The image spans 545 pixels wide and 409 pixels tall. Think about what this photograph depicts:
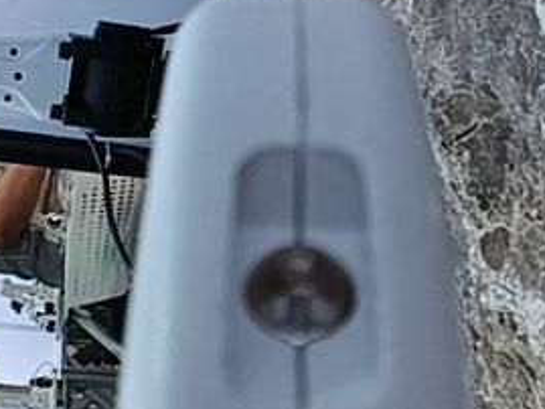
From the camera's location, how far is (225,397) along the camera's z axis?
0.166 feet

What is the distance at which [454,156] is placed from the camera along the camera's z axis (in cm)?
26.8

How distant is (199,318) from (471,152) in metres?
0.220

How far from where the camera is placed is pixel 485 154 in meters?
0.248

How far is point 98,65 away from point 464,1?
0.313 metres

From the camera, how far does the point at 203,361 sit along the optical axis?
0.052 meters

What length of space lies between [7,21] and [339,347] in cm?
75.0

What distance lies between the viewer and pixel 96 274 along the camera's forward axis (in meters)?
1.082

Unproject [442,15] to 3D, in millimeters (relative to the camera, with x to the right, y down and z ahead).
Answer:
(73, -80, 283)

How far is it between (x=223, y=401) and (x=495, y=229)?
0.204 m

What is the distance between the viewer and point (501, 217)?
0.771 ft

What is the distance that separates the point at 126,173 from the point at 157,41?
343 mm

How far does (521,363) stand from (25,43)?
0.409 metres

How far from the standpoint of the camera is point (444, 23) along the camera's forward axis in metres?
0.280

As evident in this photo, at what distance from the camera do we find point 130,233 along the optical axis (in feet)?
3.337

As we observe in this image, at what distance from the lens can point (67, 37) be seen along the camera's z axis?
19.30 inches

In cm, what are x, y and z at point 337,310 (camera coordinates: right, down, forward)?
(0.5, 0.8, 5.4)

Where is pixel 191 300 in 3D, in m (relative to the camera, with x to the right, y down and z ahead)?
(-0.006, 0.008, 0.055)
